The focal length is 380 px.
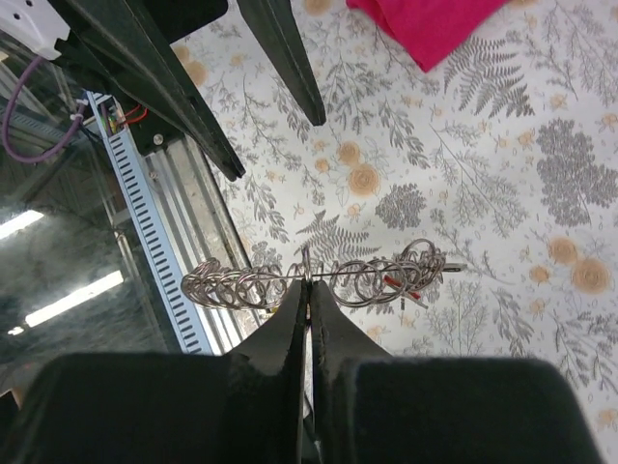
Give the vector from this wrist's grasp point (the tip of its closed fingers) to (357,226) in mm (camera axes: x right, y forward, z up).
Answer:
(59, 335, 31)

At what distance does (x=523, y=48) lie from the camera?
47.0 centimetres

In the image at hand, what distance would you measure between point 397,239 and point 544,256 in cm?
17.3

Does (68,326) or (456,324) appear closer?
(456,324)

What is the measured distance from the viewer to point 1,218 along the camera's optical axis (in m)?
0.576

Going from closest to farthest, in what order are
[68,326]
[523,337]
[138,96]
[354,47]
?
[138,96]
[523,337]
[354,47]
[68,326]

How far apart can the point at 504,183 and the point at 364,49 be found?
25.1 centimetres

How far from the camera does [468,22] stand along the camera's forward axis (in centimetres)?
46.8

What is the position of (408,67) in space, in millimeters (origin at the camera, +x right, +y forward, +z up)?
(126, 491, 221)

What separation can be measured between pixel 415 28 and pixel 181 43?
0.333m

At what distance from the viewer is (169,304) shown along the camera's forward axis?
0.518m

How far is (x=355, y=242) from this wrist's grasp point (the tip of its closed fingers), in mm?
339

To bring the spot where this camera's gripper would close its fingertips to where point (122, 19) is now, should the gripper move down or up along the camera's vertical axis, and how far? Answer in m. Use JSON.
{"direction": "up", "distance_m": 0.084}

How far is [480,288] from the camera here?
0.454 meters

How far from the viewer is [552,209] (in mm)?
448

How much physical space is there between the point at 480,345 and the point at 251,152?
38.1 cm

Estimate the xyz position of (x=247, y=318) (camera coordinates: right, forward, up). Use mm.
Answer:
(-85, 499, -108)

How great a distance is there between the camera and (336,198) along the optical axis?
1.615 ft

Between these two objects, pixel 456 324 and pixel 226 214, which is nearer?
pixel 456 324

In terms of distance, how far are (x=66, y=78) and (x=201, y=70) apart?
0.764 ft

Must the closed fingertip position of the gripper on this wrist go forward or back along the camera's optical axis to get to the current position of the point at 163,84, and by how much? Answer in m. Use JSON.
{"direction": "back", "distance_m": 0.028}

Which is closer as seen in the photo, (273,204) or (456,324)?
(456,324)

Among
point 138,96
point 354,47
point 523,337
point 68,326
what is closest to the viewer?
point 138,96

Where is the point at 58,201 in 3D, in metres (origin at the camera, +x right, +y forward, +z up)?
(-0.381, 0.562, 0.052)

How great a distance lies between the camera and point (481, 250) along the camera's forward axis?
45.8 centimetres

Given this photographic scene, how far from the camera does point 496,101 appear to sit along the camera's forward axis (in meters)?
0.470

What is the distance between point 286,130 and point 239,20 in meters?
0.180
